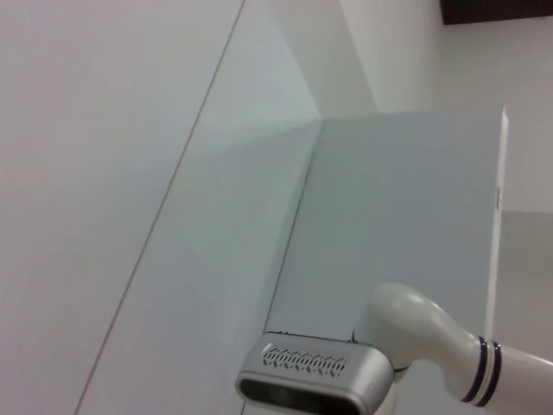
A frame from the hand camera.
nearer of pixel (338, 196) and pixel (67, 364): pixel (67, 364)
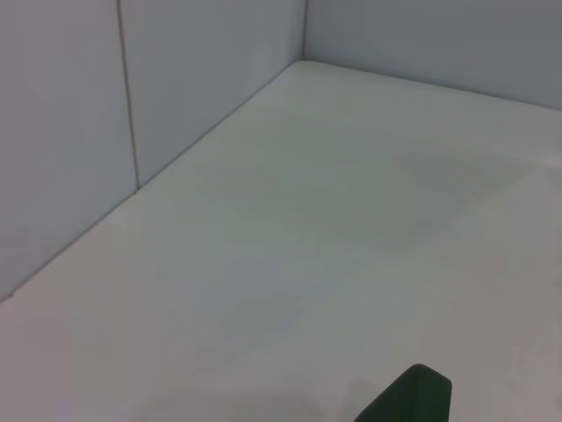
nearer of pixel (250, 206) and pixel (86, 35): pixel (86, 35)
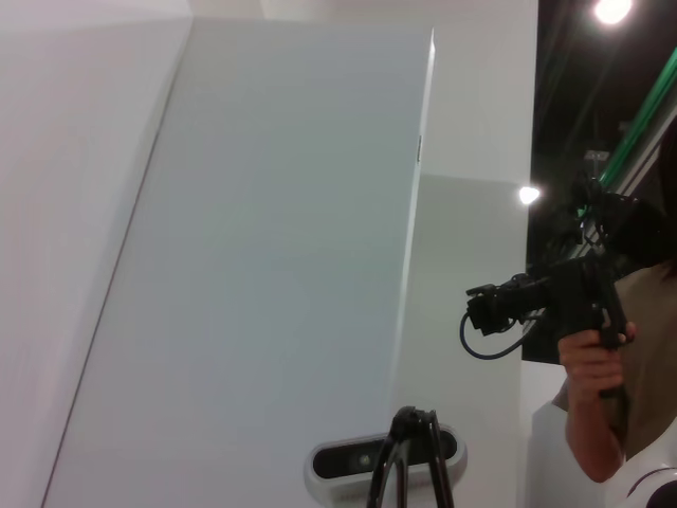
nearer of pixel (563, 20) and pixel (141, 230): pixel (141, 230)
